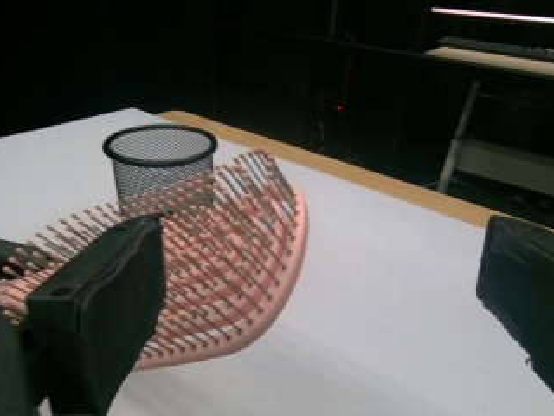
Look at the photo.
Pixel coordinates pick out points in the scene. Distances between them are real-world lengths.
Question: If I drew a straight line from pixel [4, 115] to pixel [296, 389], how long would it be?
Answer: 121.9 cm

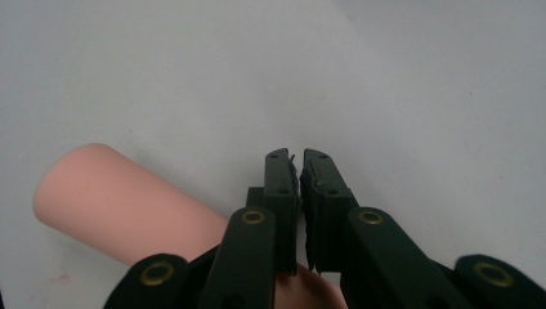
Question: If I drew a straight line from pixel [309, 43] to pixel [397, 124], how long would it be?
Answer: 6.0 cm

